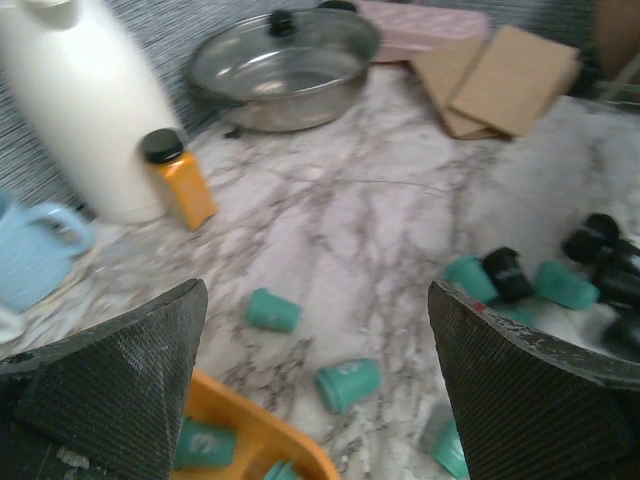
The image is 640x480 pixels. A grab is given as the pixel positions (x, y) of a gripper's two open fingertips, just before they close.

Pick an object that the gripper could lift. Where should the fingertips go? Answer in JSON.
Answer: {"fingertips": [[232, 318], [322, 318]]}

